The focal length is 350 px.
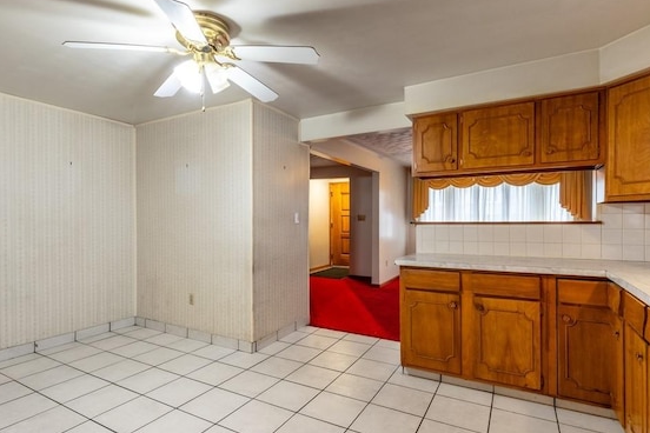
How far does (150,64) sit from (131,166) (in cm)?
201

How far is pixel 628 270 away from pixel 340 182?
7187mm

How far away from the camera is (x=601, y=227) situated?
2.71 metres

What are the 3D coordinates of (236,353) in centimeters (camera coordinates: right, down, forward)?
(-84, 129, 323)

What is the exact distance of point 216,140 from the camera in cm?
349

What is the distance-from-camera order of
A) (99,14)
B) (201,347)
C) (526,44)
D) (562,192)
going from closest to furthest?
(99,14)
(526,44)
(562,192)
(201,347)

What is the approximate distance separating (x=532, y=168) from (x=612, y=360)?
133 cm

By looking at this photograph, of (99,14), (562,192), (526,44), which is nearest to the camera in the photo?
(99,14)

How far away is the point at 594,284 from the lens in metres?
2.24

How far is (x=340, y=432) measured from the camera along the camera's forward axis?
2.03 metres

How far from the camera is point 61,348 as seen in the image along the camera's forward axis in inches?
127

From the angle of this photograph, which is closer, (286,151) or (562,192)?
(562,192)

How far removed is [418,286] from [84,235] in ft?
11.0

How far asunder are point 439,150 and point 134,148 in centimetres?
339

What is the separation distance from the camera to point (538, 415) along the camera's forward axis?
7.41 feet

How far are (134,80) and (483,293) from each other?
121 inches

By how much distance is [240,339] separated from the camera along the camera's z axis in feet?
10.8

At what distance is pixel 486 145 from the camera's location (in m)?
2.77

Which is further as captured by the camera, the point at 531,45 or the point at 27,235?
the point at 27,235

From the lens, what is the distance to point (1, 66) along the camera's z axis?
243cm

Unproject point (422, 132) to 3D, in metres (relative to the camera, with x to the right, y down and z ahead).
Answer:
(0.80, -0.70, 2.99)

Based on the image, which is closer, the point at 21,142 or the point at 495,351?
the point at 495,351

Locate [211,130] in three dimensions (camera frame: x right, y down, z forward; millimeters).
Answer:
(-1157, -875, 3521)
